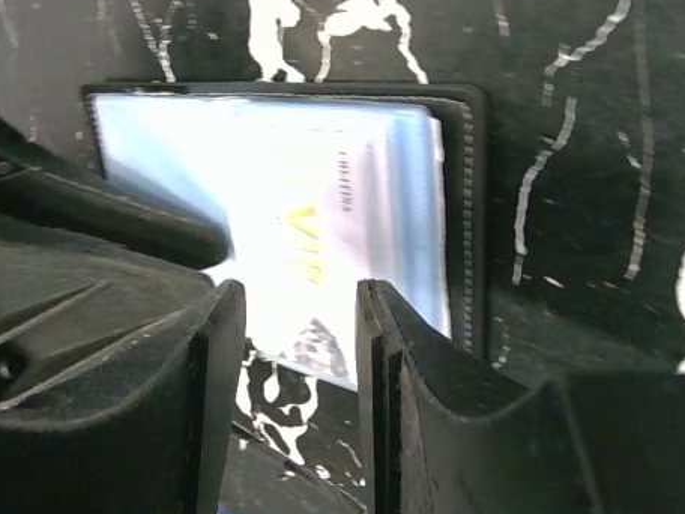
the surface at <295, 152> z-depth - 173mm.
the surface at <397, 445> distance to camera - 81mm.
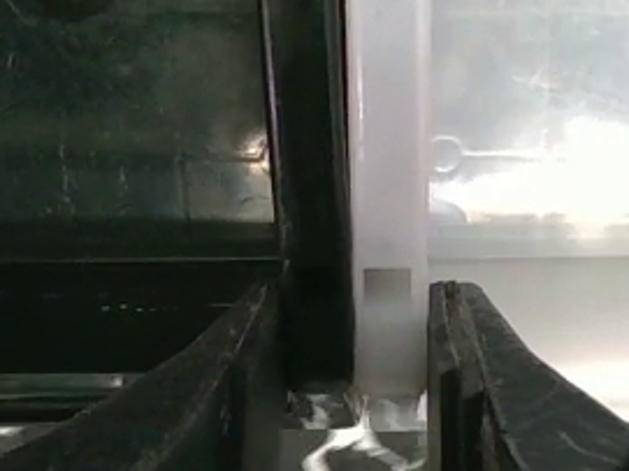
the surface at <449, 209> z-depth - 200mm.
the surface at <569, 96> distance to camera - 191mm.
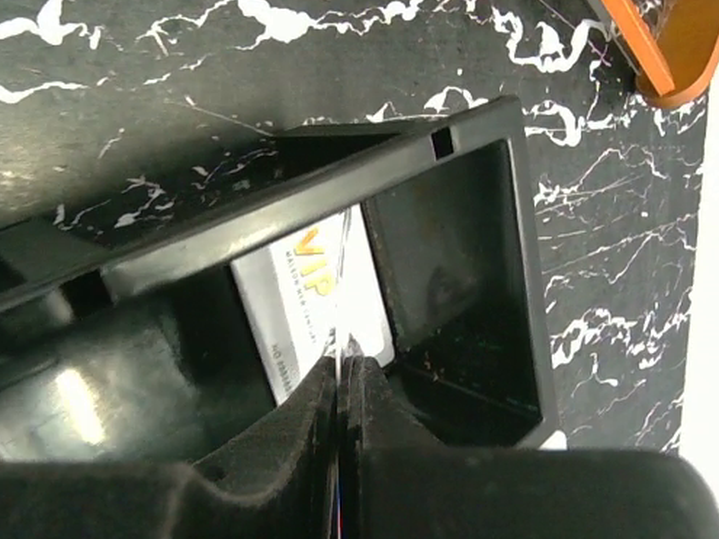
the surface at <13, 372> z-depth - 162mm.
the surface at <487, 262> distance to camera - 188mm.
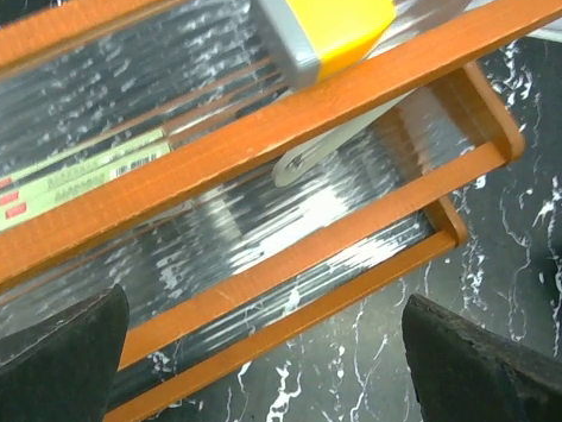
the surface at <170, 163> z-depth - 189mm.
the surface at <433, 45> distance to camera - 209mm.
